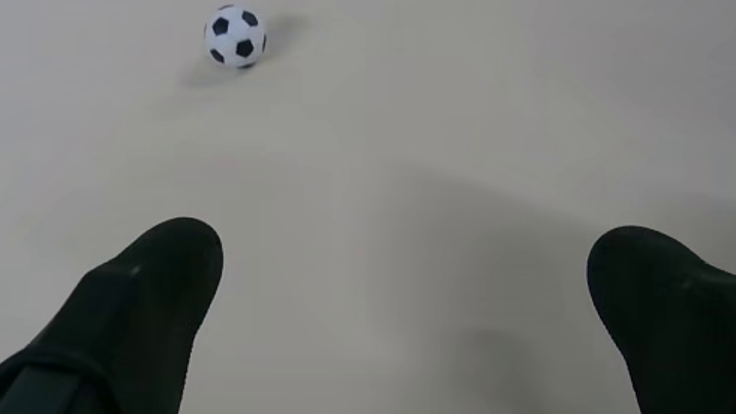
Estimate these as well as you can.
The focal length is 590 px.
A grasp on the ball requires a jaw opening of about 27 mm.
